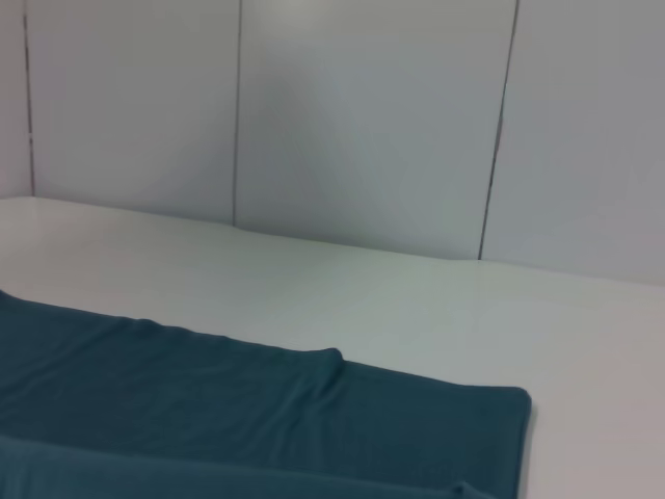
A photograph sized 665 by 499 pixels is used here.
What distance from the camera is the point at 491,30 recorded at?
0.820 m

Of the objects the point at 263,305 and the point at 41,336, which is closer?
the point at 41,336

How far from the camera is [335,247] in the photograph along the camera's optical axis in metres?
0.939

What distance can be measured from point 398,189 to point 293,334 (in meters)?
0.380

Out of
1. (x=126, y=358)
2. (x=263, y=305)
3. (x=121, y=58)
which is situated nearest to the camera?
(x=126, y=358)

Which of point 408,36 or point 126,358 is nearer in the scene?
point 126,358

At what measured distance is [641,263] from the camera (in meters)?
0.849

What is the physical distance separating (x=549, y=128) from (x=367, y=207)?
0.272m

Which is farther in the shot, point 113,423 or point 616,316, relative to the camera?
point 616,316

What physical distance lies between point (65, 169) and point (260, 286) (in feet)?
1.766

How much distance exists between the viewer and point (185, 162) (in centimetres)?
100.6

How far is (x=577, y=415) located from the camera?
48.7 cm

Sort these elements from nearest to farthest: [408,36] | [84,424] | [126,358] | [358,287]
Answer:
[84,424], [126,358], [358,287], [408,36]

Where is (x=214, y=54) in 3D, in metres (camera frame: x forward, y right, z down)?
(0.946, -0.185, -0.295)

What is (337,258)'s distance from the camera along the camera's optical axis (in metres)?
0.885

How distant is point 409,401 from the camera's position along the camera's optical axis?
48.2cm

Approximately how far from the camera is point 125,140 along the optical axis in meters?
1.029

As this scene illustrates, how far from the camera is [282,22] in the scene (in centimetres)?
90.1

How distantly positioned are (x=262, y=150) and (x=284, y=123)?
0.055m

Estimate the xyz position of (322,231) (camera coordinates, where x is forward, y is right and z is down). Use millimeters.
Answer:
(965, -25, -32)

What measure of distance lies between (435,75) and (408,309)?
13.65 inches

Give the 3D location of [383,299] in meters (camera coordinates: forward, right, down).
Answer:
(0.720, 0.052, 0.054)

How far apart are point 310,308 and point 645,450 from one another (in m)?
0.345
